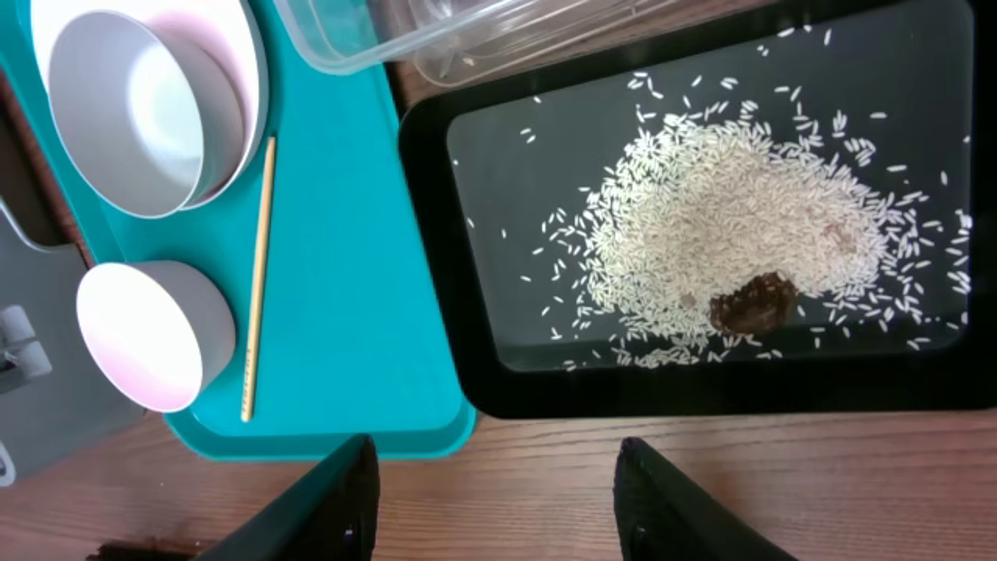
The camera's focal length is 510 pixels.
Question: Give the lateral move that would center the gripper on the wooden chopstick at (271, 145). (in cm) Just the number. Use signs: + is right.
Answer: -14.8

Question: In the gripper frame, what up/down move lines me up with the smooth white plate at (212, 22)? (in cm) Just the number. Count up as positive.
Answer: 8.7

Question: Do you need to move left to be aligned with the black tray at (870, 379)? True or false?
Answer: false

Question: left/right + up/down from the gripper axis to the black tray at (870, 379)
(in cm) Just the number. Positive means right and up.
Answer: [19.2, -8.3]

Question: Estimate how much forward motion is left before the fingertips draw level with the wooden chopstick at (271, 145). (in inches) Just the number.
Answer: 10.4

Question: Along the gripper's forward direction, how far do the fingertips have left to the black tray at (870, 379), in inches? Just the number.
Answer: 5.6

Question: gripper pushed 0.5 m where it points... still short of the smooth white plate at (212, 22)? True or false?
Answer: false

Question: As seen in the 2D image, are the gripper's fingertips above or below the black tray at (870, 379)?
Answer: below

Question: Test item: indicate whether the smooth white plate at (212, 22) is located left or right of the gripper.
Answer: left

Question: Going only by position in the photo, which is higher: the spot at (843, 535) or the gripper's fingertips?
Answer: the gripper's fingertips

